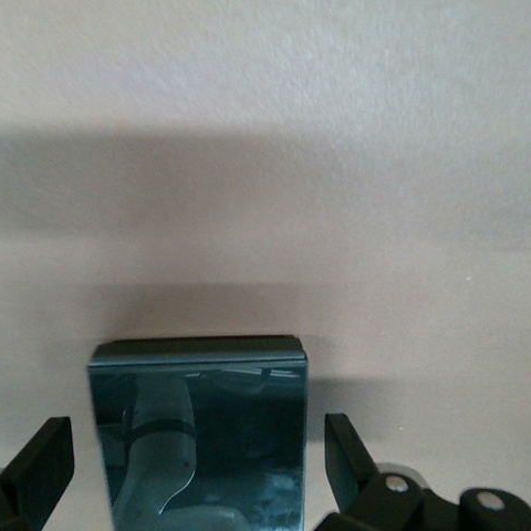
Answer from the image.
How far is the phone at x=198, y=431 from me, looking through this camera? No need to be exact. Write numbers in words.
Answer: fourteen centimetres
